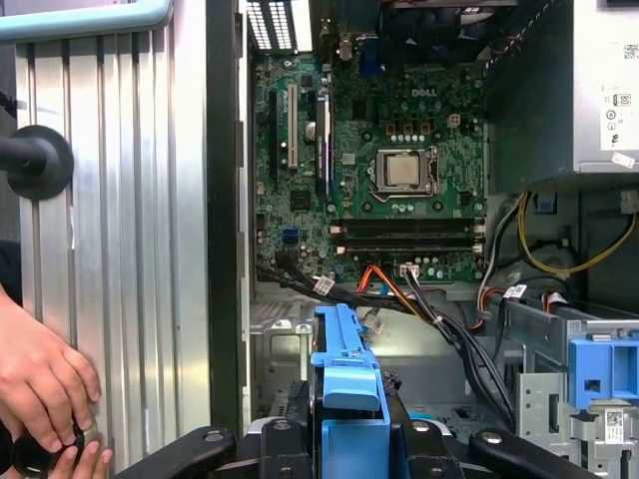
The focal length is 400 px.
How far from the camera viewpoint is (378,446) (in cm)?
11.8

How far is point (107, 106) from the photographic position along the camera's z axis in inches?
17.32

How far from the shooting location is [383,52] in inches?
13.76

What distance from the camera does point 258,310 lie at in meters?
0.364

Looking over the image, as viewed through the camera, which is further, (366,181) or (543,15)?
(366,181)

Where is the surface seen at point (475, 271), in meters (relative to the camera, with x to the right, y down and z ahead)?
(0.167, 0.030, 0.421)

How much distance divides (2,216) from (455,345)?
84.1 centimetres

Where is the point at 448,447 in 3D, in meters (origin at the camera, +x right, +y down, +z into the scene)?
(0.036, 0.056, 0.108)

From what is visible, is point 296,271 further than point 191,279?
No

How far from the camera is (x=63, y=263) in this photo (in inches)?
17.50

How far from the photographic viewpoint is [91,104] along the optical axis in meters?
0.441

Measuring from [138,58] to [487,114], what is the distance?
0.391m

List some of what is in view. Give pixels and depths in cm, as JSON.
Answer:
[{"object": "CPU socket", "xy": [401, 173], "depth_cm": 41.5}]

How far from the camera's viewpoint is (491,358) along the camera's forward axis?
35.5 centimetres

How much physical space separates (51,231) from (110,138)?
125 mm

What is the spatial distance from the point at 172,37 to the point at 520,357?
0.522m

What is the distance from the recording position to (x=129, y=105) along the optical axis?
439 mm
